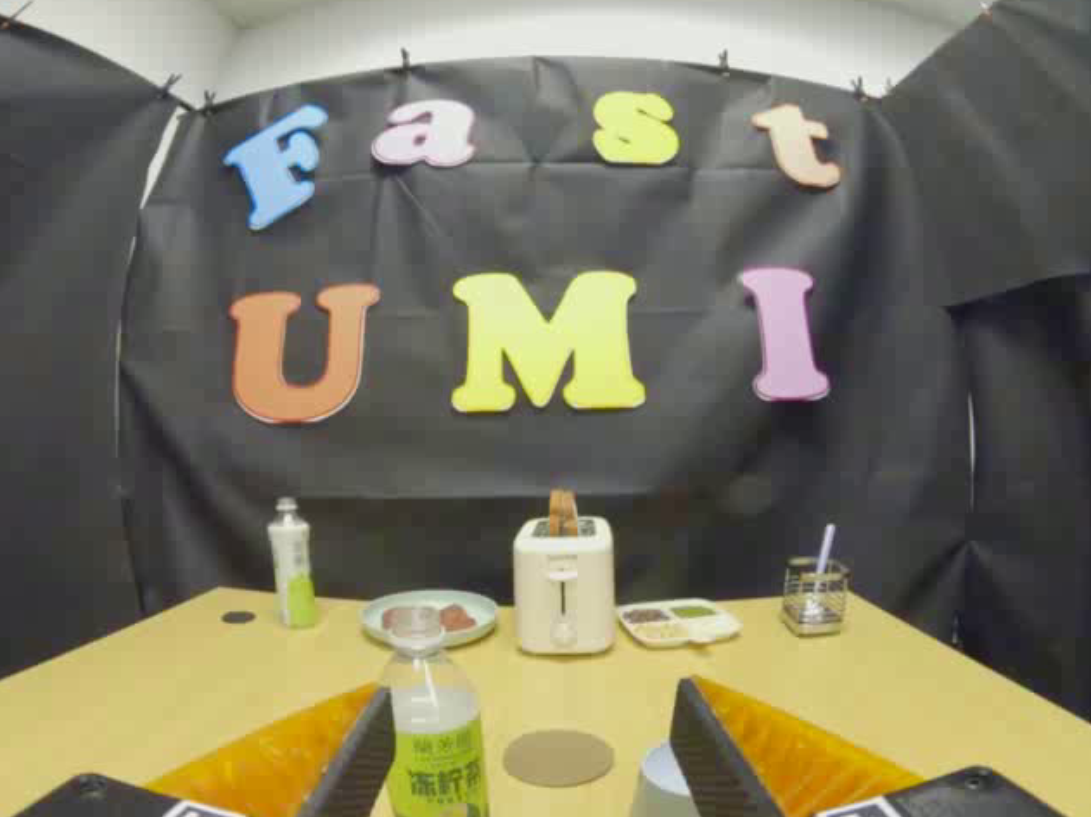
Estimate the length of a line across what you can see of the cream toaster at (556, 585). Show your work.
True size ≈ 11.9 cm
Edges: (514, 585), (612, 585)
Size in pixels = 612 - 514 = 98 px
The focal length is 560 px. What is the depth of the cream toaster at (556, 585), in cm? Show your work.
Depth = focal length * true size / size in pixels = 560 * 11.9 / 98 = 68.0 cm
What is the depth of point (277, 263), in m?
0.989
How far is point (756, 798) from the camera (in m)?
0.082
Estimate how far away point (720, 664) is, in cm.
59.5
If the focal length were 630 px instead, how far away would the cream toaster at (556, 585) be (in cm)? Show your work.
Depth = focal length * true size / size in pixels = 630 * 11.9 / 98 = 76.5 cm
